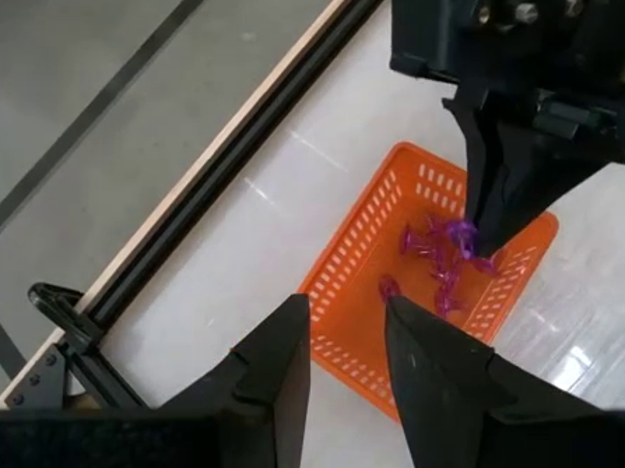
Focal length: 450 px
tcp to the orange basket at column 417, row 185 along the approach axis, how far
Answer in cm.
22.8
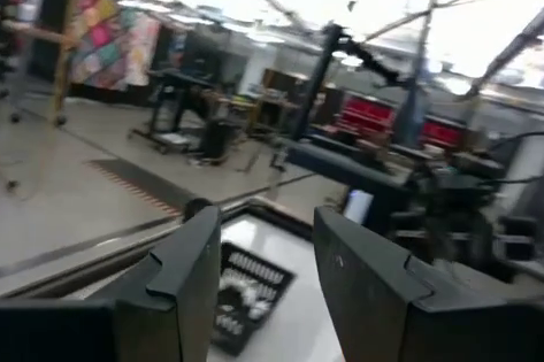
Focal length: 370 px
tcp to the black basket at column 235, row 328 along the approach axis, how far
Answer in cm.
20.9
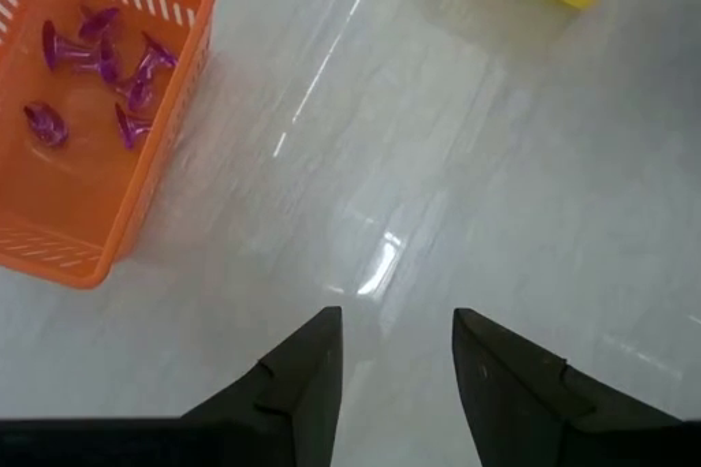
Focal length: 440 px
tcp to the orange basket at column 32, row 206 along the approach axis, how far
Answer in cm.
11.4
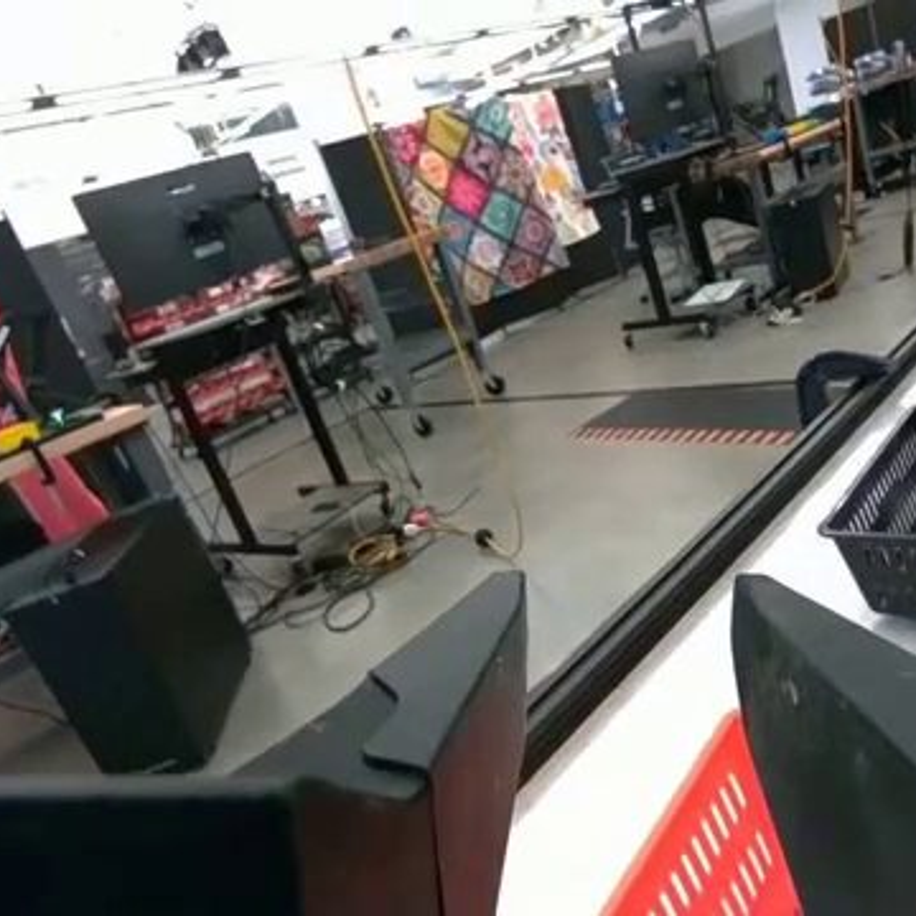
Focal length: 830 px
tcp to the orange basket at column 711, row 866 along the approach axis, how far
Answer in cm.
9.7
